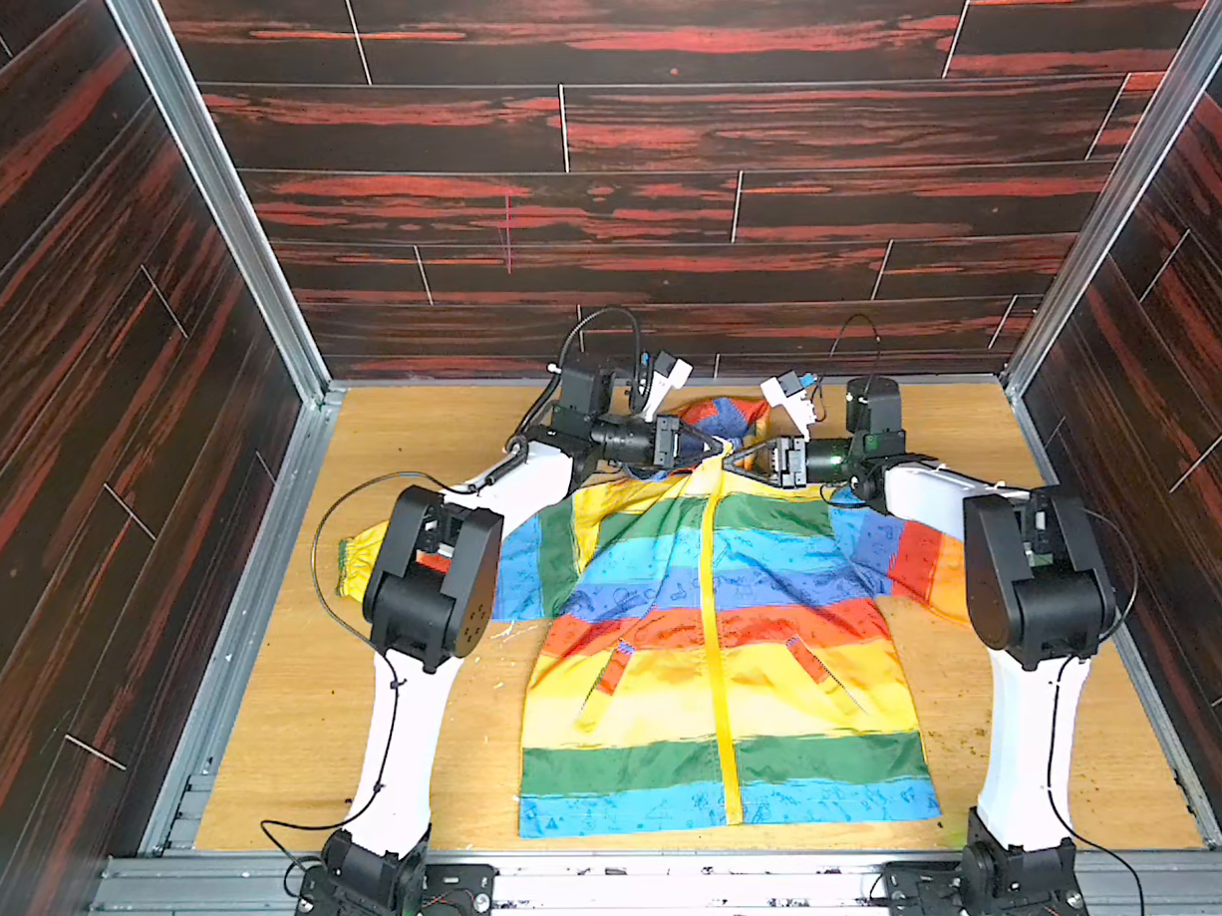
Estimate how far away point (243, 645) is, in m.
0.96
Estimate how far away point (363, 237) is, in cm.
103.8
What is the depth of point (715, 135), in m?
0.91
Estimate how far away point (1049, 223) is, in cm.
102.8
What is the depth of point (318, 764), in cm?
84.7
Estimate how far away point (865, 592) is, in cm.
96.4
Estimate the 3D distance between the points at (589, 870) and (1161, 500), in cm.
82.1
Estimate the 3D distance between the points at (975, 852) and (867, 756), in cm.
17.9
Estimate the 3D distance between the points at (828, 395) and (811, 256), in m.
0.27
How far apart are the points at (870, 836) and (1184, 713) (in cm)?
43.8
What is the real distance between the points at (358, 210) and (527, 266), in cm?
24.0
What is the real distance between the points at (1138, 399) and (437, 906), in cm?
103.4
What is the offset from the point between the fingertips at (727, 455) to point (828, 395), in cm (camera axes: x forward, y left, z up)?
-1.2, -12.4, 7.4
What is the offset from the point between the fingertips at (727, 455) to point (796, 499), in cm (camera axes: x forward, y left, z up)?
10.3, -11.1, -6.3
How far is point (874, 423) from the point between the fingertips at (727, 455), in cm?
18.0
